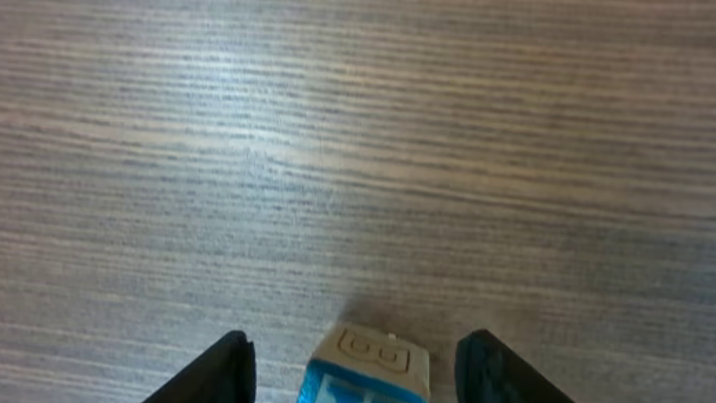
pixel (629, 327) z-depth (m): 0.122
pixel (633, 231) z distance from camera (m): 0.121
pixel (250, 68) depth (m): 0.138
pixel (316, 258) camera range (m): 0.136
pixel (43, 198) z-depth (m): 0.152
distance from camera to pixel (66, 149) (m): 0.150
